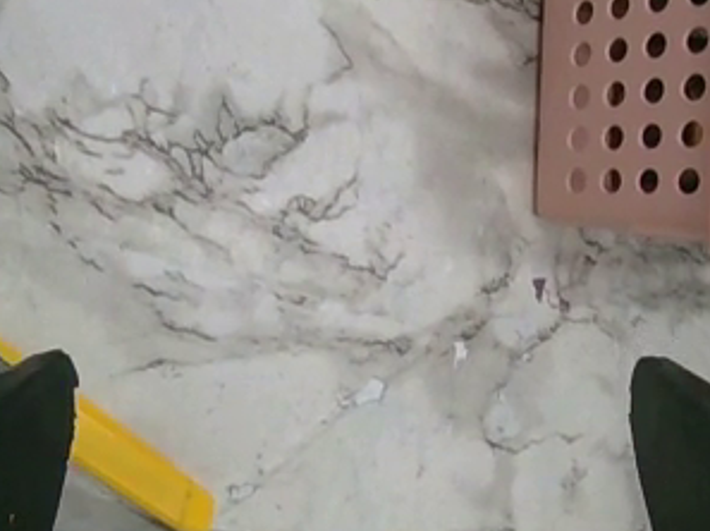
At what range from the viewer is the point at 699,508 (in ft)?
0.376

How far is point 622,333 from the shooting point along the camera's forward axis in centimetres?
39.0

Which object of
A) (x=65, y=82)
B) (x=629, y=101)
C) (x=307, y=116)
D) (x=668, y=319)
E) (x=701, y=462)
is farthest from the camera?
(x=668, y=319)

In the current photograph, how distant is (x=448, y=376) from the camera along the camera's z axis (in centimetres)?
33.0

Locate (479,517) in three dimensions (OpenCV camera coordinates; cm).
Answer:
(4.6, 9.3, 34.5)

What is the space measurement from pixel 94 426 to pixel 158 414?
0.023m

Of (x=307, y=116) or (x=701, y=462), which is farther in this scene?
(x=307, y=116)

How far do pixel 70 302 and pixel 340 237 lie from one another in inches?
3.48

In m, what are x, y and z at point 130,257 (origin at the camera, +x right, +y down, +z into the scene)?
(-0.061, -0.002, 0.256)

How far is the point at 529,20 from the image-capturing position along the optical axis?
344 mm

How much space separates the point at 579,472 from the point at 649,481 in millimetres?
253

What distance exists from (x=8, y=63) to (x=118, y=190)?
0.137 feet

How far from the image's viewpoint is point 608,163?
0.318m

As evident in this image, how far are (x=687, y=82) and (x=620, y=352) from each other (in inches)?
5.33

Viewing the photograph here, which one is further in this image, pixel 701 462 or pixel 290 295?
pixel 290 295

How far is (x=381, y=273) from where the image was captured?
309mm

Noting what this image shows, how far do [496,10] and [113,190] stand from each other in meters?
0.158

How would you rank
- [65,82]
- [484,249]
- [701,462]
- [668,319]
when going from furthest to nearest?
[668,319] > [484,249] > [65,82] > [701,462]

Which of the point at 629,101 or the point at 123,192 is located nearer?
the point at 123,192

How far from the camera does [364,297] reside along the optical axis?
1.002 ft

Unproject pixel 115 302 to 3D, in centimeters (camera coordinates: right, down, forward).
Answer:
(-6.4, 1.0, 25.4)

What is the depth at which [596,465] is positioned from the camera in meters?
0.386

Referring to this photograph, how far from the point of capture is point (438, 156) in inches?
12.64
